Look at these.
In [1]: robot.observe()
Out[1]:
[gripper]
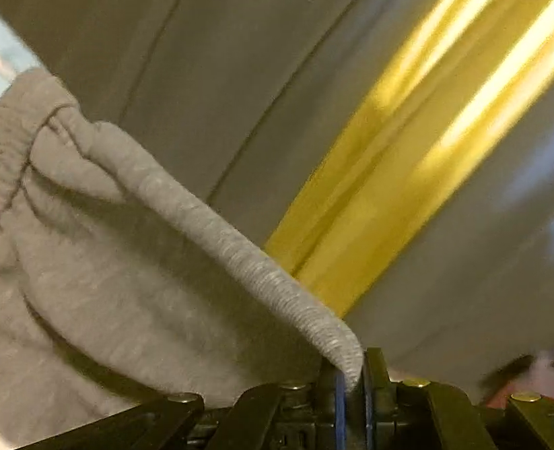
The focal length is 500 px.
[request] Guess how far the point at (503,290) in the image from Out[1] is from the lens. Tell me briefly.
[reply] Maybe 1065 mm.
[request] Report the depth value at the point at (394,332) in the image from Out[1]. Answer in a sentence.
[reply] That's 1096 mm.
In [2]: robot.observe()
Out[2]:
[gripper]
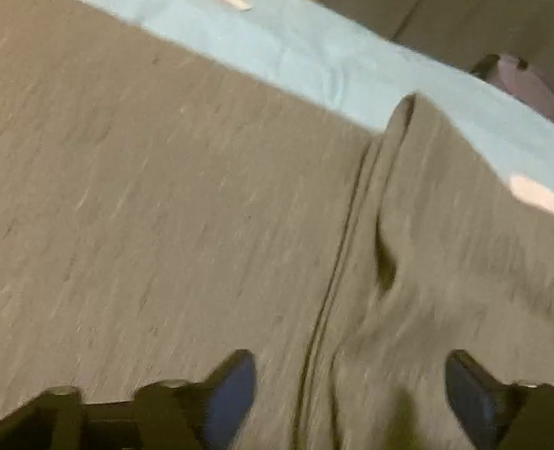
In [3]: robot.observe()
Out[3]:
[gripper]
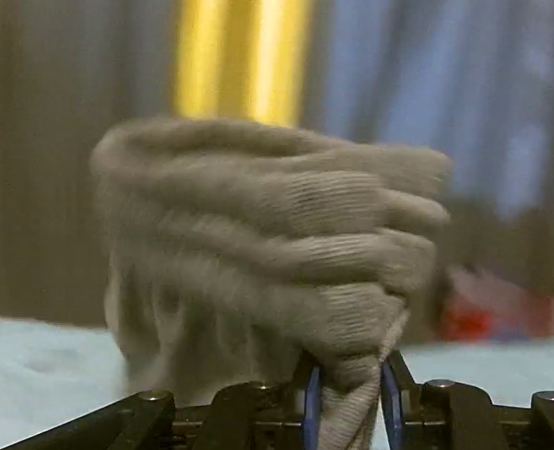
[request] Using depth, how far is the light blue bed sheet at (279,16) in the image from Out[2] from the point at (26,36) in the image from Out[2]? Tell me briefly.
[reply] Looks like 242 mm.
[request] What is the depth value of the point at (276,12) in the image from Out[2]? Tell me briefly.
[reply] Roughly 389 mm.
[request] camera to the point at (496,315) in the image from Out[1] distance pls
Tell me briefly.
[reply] About 1093 mm from the camera.
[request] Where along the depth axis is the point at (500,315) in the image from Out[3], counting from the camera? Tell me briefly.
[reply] 1154 mm, roughly.
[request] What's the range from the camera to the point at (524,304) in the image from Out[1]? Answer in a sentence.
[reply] The camera is 1068 mm from the point at (524,304) in the image from Out[1].
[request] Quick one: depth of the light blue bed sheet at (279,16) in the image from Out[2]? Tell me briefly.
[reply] About 388 mm.
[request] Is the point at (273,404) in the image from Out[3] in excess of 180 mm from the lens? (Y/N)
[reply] N
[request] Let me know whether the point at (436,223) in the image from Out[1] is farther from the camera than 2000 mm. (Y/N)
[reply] N
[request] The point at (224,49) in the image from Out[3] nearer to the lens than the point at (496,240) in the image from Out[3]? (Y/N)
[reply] Y
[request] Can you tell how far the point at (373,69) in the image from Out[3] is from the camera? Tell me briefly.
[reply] Roughly 1016 mm from the viewpoint.
